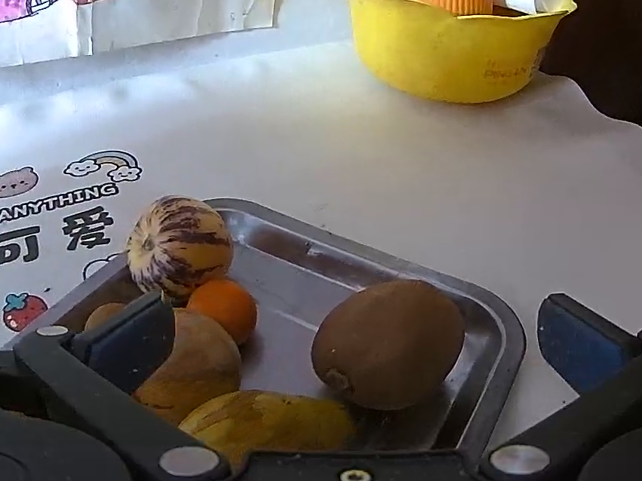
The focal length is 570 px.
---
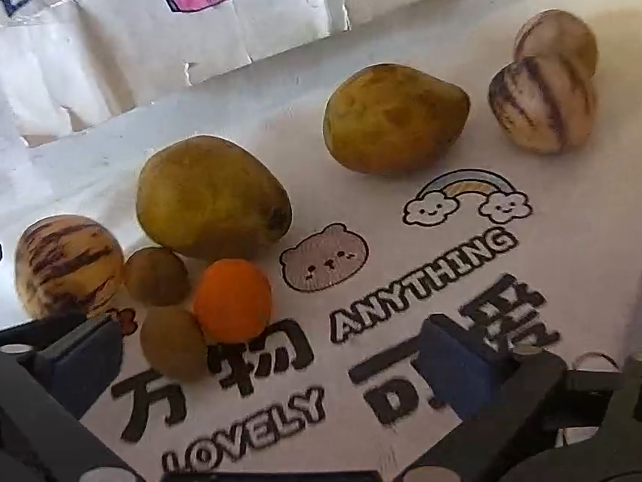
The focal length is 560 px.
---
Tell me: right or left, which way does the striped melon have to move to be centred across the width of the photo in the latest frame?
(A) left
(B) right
B
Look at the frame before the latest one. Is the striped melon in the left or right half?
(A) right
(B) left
B
